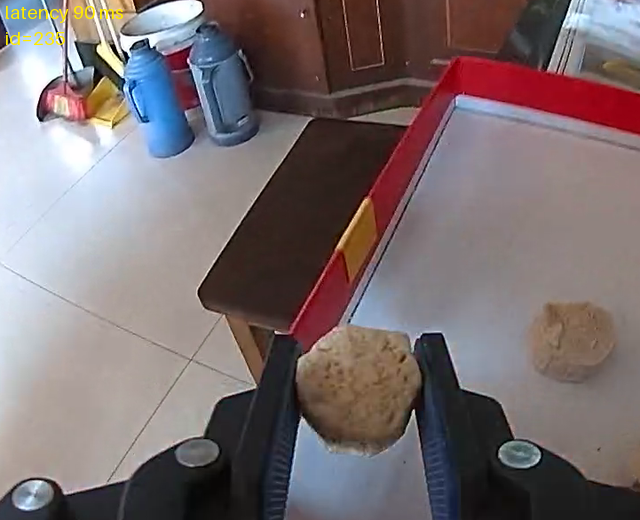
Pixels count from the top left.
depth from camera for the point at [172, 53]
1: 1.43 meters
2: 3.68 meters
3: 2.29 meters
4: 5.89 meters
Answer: 1
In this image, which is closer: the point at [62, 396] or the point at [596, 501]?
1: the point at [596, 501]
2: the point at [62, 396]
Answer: 1
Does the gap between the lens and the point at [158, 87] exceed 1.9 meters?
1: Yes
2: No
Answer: 2
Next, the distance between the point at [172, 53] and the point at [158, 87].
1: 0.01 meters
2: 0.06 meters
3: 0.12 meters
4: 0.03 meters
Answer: 3
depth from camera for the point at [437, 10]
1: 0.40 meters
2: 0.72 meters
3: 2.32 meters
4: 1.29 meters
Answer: 4
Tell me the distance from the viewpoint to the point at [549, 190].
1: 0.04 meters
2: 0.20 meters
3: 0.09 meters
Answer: 2
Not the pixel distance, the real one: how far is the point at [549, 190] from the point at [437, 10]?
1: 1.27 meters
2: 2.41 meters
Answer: 1
